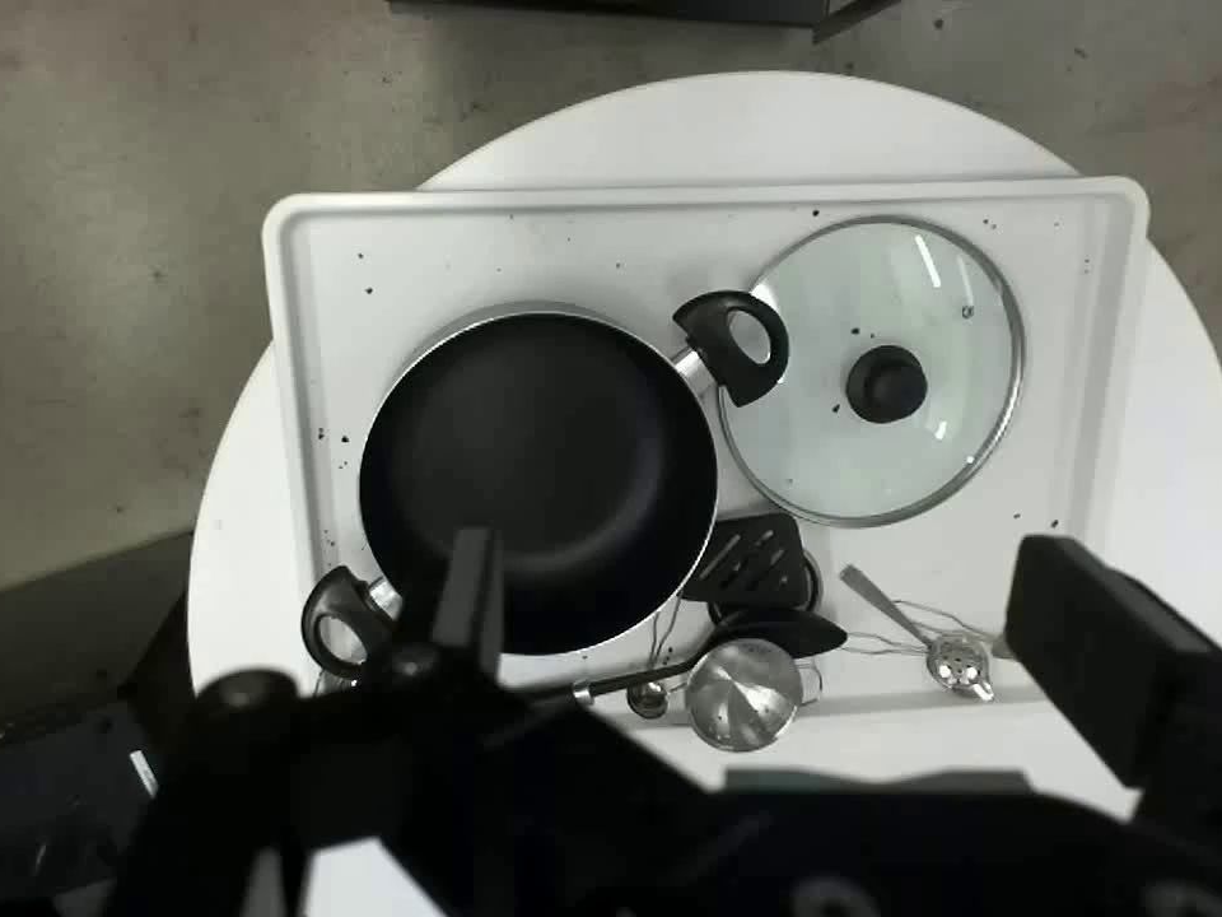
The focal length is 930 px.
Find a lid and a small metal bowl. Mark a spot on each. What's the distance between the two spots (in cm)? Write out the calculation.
Lid: at (866, 437), depth ≈ 75.4 cm
Small metal bowl: at (742, 692), depth ≈ 77.3 cm
Difference across the image ≈ 23.1 cm
Depth difference = 77.3 − 75.4 = 1.9 cm
Total distance = √(difference across the image² + depth difference²) = √(23.1² + 1.9²) = 23.2 cm
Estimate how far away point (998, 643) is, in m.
0.83
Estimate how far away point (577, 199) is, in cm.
68.7
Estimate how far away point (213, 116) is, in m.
1.36
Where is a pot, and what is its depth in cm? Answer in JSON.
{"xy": [539, 441], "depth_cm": 73.4}
